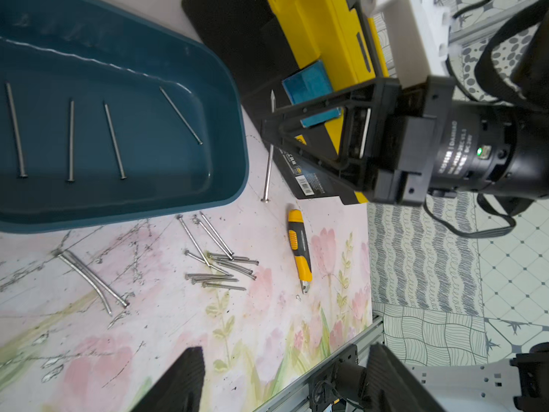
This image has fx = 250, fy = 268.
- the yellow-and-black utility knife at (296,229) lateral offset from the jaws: 2.0 cm to the right
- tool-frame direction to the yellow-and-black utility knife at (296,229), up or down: down
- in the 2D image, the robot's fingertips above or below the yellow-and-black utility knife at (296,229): below
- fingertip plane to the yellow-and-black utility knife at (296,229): 33.7 cm
